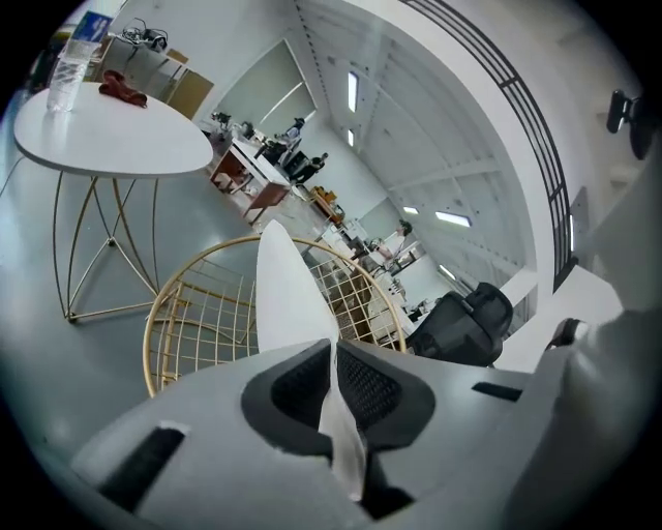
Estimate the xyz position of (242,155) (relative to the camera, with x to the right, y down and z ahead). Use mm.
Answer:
(-788, -977, 1157)

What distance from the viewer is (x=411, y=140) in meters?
2.435

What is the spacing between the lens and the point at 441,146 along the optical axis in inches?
72.74

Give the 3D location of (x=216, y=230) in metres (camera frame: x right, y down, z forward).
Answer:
(-0.904, -0.264, 1.092)

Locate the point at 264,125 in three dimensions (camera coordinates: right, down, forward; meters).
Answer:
(-1.918, -4.061, 3.558)

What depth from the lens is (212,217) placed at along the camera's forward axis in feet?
3.660

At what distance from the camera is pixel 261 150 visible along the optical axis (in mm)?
1147

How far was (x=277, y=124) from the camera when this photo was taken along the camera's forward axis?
3.901 meters

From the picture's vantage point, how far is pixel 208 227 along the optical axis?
103.8 cm

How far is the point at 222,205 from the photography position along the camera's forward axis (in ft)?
4.232

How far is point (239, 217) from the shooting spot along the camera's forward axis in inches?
55.09

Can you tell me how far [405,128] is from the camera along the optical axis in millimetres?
2276
